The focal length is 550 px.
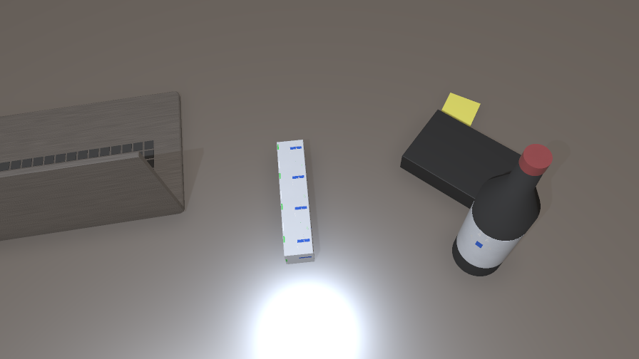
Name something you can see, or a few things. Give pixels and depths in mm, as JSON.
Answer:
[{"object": "bottle", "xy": [501, 214], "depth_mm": 655}, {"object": "tile", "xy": [461, 108], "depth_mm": 962}, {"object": "box", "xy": [456, 158], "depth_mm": 879}]

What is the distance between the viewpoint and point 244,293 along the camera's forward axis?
83.3 cm

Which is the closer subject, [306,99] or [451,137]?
[451,137]

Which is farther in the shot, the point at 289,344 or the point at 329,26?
the point at 329,26

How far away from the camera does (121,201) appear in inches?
32.02

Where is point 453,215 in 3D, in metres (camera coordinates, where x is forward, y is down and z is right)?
(0.877, 0.057, 0.214)

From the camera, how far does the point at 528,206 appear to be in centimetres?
64.2

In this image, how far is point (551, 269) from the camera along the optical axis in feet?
2.72

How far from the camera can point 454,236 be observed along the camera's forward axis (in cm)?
86.1

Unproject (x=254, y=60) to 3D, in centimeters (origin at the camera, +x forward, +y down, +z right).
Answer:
(103.7, -22.4, -12.2)

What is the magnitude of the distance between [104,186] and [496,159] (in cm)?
58.9

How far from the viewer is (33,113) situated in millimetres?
988

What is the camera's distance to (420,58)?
3.358ft

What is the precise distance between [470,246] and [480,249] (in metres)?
0.02

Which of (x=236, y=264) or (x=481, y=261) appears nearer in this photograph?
(x=481, y=261)

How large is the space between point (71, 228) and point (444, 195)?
60.3 centimetres

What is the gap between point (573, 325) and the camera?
791mm

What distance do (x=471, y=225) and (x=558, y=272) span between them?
8.07 inches
